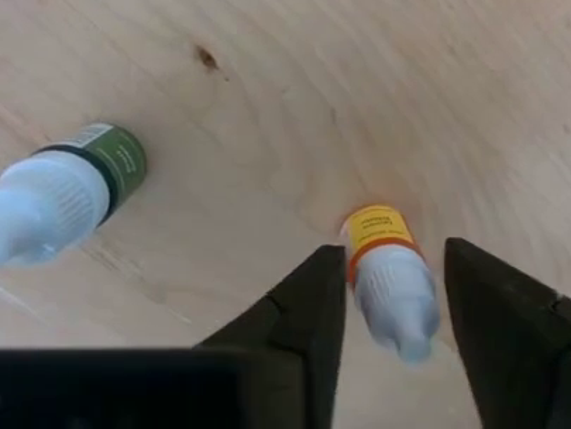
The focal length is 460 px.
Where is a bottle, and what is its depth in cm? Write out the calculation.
Location: (59, 191)
Endpoints: (26, 158), (77, 242)
Size in the image = √((77 - 26)² + (242 - 158)²) = 98 px
Actual size ≈ 1.8 cm
Distance from the camera = focal length × actual size / size in the image = 460 × 1.8 / 98 = 8.4 cm
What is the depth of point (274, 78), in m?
0.108
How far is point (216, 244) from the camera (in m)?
0.119
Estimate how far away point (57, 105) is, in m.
0.104
